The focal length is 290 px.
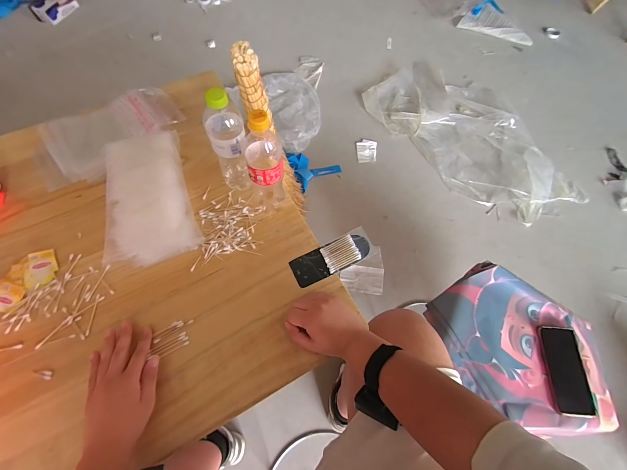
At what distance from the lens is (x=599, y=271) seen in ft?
3.335

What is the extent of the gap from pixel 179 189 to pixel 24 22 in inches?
69.25

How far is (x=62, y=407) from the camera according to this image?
451mm

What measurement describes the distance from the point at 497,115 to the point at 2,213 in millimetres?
1623

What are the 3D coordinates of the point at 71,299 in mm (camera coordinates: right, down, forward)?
(-433, 115, 515)

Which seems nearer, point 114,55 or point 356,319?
point 356,319

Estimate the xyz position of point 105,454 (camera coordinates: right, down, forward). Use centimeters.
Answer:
(-26.9, 28.4, 37.3)

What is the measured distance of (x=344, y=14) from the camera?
158.1 centimetres

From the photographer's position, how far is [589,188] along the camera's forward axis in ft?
3.542

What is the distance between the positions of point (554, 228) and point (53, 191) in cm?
154.2

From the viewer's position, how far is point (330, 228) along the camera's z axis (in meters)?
1.144

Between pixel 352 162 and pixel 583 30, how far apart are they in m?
1.388

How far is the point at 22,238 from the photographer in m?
0.559

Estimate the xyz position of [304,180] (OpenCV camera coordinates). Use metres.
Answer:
(-0.036, -0.227, 1.211)

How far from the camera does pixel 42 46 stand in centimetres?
140.8

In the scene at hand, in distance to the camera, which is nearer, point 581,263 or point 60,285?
point 60,285

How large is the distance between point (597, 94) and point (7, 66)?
2667 mm

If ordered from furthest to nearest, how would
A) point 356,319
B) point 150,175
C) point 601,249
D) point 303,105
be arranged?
point 303,105, point 601,249, point 150,175, point 356,319

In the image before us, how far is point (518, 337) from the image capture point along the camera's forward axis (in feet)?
1.958

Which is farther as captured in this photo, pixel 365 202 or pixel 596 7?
pixel 596 7

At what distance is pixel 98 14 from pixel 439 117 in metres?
1.806

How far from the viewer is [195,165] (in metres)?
0.647

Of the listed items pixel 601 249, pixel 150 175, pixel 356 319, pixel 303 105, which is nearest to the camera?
pixel 356 319
